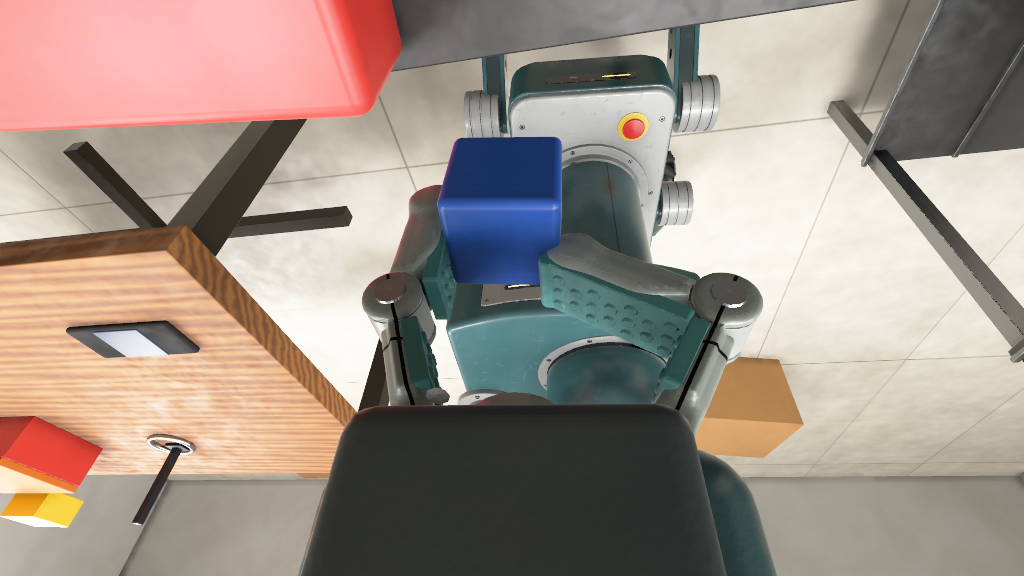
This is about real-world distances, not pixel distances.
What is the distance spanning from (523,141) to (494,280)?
33 mm

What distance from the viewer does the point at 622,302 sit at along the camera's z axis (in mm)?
94

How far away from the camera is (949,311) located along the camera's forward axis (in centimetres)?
170.0

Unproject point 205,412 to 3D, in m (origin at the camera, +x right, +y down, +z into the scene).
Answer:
(-0.623, 0.253, 0.934)

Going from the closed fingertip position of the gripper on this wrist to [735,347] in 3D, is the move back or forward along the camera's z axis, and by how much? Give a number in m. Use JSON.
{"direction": "back", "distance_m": 0.027}

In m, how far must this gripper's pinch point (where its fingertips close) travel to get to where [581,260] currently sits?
0.025

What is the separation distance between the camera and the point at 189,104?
271mm

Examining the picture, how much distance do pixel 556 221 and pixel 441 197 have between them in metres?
0.024

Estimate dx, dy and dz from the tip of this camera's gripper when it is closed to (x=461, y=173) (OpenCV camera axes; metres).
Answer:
(-0.017, -0.009, -0.019)

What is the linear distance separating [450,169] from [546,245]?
2.7cm

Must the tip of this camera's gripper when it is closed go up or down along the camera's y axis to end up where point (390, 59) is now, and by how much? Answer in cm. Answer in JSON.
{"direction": "up", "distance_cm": 13.3}

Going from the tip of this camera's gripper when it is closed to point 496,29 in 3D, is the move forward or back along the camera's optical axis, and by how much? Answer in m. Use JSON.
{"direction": "forward", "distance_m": 0.205}

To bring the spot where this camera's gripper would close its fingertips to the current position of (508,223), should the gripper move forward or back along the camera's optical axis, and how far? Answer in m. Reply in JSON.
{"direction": "back", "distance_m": 0.022}

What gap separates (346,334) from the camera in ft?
6.616

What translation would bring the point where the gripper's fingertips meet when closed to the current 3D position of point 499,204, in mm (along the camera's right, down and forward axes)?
(-9, -1, -25)

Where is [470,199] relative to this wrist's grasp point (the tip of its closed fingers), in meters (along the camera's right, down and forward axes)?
(-0.015, -0.002, -0.025)

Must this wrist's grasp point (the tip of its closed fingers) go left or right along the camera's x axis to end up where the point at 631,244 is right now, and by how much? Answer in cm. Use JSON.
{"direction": "right", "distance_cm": 15.8}

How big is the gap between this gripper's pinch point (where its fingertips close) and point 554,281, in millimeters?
23

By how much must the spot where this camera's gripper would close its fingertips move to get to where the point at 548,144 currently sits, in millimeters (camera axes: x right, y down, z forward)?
(2, -17, -13)

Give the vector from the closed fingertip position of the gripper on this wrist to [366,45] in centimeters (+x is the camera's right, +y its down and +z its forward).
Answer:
(-8.9, -12.2, 14.3)
